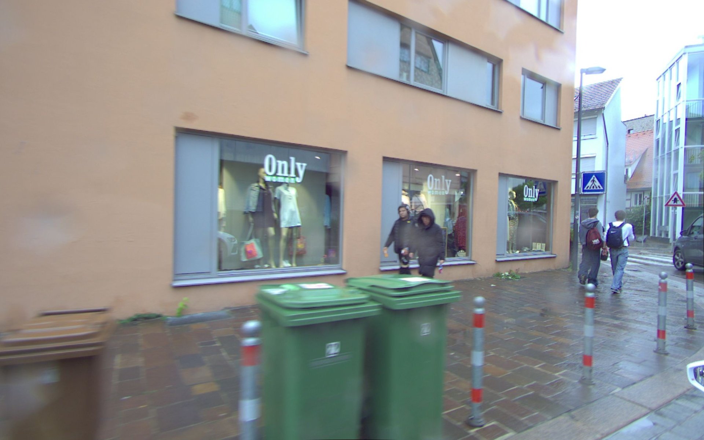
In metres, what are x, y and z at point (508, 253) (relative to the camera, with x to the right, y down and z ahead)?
(4.34, 0.84, 10.17)

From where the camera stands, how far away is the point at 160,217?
204 inches

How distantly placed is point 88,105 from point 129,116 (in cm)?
45

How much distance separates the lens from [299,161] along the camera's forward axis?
21.9 ft

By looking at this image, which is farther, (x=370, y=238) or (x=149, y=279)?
(x=370, y=238)

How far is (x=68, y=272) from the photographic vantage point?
182 inches

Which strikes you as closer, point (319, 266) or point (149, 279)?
point (149, 279)

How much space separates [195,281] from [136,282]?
2.50 feet

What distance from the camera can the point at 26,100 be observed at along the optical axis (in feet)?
14.3

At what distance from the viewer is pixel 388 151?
7.49 meters

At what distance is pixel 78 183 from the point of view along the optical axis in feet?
15.4

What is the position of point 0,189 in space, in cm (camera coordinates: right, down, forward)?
(-418, -37, 427)

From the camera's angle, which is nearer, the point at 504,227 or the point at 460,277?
the point at 460,277

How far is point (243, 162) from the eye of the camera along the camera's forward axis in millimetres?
6677

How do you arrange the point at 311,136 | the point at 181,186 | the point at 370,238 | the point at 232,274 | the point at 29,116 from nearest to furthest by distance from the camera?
the point at 29,116
the point at 181,186
the point at 232,274
the point at 311,136
the point at 370,238

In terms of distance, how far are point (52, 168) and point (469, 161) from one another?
8.00 m

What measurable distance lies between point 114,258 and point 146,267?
1.34 feet

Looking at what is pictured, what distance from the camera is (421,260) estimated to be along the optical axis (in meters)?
6.41

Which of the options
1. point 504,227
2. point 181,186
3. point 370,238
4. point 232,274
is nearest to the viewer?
point 181,186

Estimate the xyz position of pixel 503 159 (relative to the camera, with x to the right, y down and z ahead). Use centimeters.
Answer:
(399, -162, 968)

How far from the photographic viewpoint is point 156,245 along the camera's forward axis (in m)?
5.19

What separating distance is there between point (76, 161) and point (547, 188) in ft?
38.7

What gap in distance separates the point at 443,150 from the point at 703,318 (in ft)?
17.3
